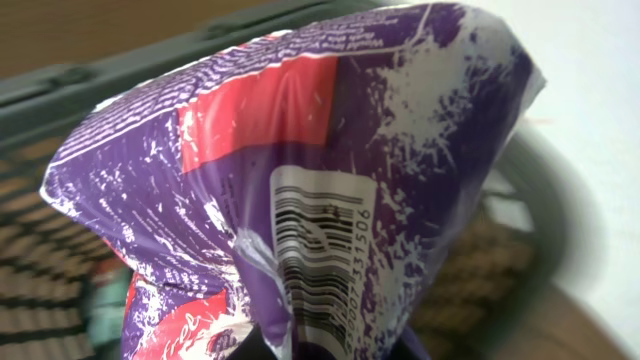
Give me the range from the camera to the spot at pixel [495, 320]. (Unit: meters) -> 0.217 meters
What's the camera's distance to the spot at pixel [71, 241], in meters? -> 0.322 meters
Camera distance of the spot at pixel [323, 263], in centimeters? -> 6.5 centimeters
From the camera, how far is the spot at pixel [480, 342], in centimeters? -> 20.5 centimeters
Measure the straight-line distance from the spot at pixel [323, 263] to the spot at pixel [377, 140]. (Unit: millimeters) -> 26 millimeters
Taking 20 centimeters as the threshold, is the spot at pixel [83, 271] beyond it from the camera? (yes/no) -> Yes
